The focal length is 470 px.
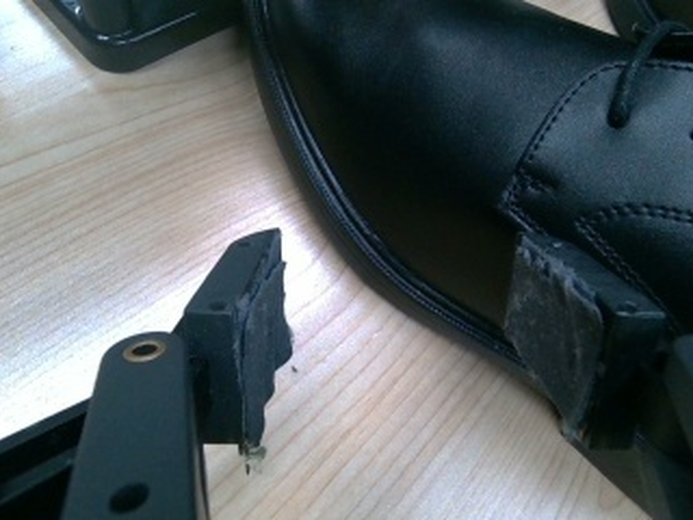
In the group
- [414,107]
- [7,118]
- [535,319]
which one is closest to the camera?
[535,319]

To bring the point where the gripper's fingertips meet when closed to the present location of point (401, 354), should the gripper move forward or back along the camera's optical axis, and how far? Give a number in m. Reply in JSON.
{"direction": "forward", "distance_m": 0.048}

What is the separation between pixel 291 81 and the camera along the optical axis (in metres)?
0.160

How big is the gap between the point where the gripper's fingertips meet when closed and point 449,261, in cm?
3.6

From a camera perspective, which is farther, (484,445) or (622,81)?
(484,445)

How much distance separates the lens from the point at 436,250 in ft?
0.471

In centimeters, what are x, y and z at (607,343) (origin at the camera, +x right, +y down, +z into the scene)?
(4.0, 1.3, 7.2)

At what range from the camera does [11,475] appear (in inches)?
2.39

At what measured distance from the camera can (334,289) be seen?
16.2 centimetres

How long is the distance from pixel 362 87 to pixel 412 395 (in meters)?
0.099

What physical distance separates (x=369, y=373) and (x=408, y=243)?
4.4 cm

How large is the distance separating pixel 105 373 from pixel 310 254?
4.09 inches

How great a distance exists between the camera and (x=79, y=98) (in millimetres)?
165

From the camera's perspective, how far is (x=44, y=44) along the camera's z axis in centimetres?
17.0

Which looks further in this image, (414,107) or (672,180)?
(414,107)

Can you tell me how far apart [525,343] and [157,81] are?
158 mm

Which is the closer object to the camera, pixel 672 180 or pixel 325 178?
pixel 672 180

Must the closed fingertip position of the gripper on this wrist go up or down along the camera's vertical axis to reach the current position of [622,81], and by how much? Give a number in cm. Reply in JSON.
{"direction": "up", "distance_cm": 3.9}

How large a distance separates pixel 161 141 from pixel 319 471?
0.122m

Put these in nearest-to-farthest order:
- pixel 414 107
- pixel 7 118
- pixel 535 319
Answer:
pixel 535 319 → pixel 414 107 → pixel 7 118

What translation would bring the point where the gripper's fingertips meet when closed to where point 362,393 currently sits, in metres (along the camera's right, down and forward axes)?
(-0.006, 0.041, 0.039)

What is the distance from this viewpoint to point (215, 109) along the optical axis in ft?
0.582

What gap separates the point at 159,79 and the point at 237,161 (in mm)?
44

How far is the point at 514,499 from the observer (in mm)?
150

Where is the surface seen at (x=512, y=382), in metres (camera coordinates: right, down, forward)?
(0.059, 0.043, 0.166)

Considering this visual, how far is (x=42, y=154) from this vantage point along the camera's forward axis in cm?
15.4

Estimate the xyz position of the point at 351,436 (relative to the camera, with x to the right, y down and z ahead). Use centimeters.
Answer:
(0.2, 5.4, 14.5)
